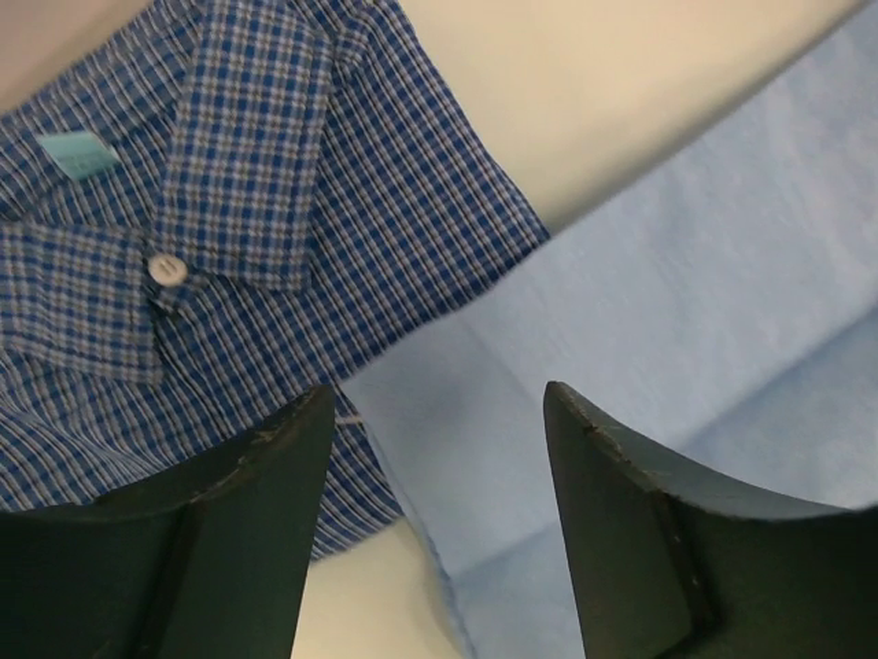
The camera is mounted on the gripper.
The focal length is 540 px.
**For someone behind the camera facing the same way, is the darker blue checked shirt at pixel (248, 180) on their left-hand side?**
yes

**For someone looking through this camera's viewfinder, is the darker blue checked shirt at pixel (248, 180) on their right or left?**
left

